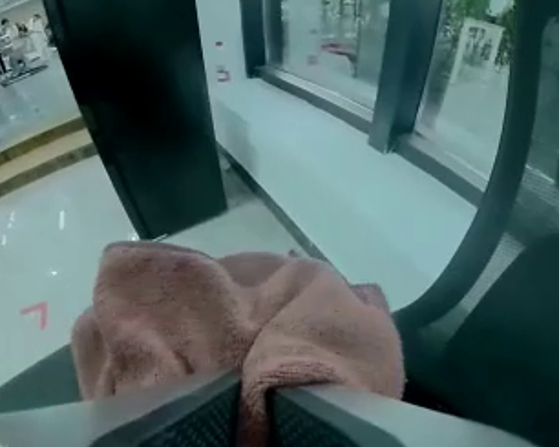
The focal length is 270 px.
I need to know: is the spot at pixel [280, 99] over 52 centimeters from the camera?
Yes
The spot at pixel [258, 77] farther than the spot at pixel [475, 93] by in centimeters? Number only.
81.4
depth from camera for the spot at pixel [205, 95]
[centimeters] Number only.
85.3
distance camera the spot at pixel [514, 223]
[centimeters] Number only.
26.8
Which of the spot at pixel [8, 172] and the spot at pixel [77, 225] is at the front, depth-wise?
spot at pixel [77, 225]
